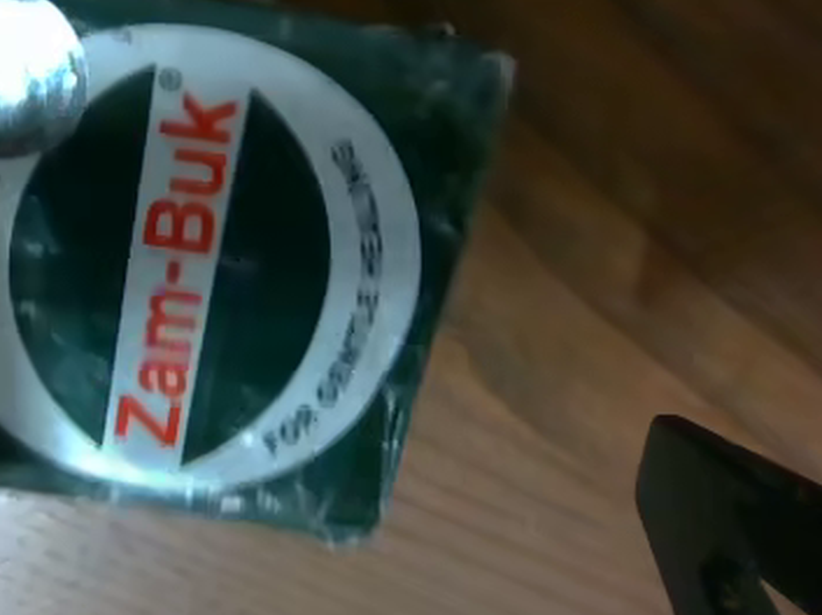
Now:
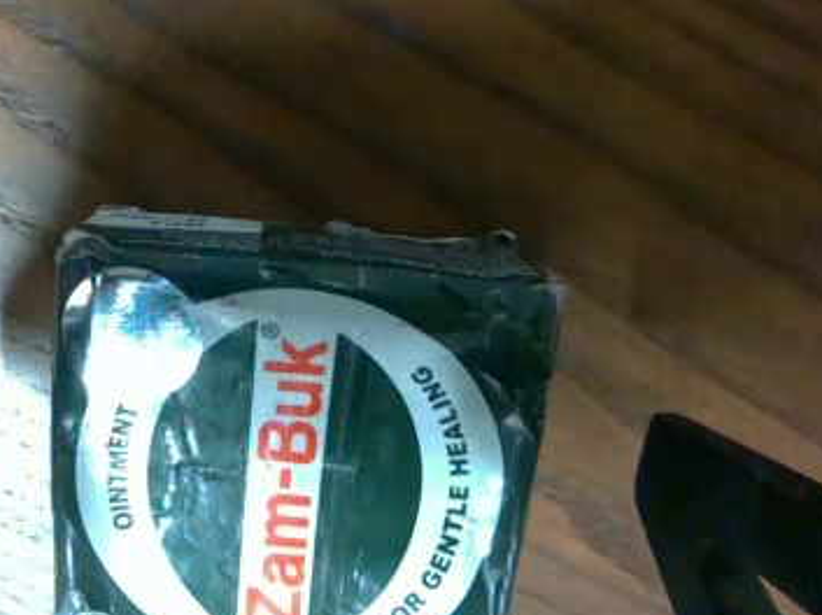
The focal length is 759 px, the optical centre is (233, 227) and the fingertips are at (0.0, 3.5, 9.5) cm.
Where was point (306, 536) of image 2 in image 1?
[191, 341]
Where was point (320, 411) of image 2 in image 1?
[221, 190]
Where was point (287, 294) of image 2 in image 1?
[194, 34]
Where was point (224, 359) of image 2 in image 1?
[112, 112]
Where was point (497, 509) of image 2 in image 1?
[406, 317]
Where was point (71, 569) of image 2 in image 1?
out of view
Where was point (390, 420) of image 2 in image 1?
[300, 206]
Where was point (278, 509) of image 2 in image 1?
[163, 307]
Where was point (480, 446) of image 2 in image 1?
[398, 242]
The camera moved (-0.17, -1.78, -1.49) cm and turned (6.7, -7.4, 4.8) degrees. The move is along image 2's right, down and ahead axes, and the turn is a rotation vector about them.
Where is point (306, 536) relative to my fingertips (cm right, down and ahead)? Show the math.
Match in image 1: (191, 341)
Lens distortion: small
With the camera's turn undone = (191, 341) rotated by (-6.7, 7.4, -4.8) degrees = (303, 433)
Parallax in y = 433 - 536 = -103 px
Pixels from centre = 433 - 227 = 206 px
Depth = (focal length * move down - pixels from centre * move ahead) / parallax = (759 * (-1.78) - 206 * (-1.49)) / (-103) = (-1351.02 - (-306.94)) / (-103) = -1044.08 / (-103) = 10.1 cm
Right of the camera = (x - centre x) * depth / focal length = (306 - 233) * 10.1 / 759 = 1.0 cm
Down from the camera = (y - centre y) * depth / focal length = (536 - 227) * 10.1 / 759 = 4.1 cm
From the fingertips = (right, down, depth) - fingertips = (1.0, 4.1, 10.1) - (0.0, 3.5, 9.5) = (1.0, 0.6, 0.6) cm
Would closing now pinch that exact spot? yes
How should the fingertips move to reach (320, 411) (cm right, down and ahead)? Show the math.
Match in image 1: (221, 190)
Lens distortion: small
With the camera's turn undone = (221, 190) rotated by (-6.7, 7.4, -4.8) degrees = (320, 276)
Parallax in y = 276 - 411 = -135 px
Pixels from centre = 276 - 227 = 49 px
Depth = (focal length * move down - pixels from centre * move ahead) / parallax = (759 * (-1.78) - 49 * (-1.49)) / (-135) = (-1351.02 - (-73.01)) / (-135) = -1278.01 / (-135) = 9.5 cm
Right of the camera = (x - centre x) * depth / focal length = (320 - 233) * 9.5 / 759 = 1.1 cm
Down from the camera = (y - centre y) * depth / focal length = (411 - 227) * 9.5 / 759 = 2.3 cm
From the fingertips = (right, down, depth) - fingertips = (1.1, 2.3, 9.5) - (0.0, 3.5, 9.5) = (1.1, -1.2, 0.0) cm
Would closing now pinch that exact spot? maybe
